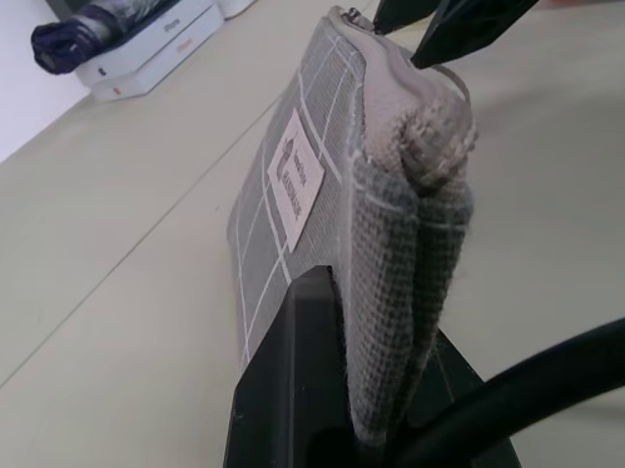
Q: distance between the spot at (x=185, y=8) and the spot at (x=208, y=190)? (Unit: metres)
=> 0.378
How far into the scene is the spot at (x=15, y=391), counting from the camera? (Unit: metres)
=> 0.255
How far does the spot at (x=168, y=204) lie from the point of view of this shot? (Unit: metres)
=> 0.344
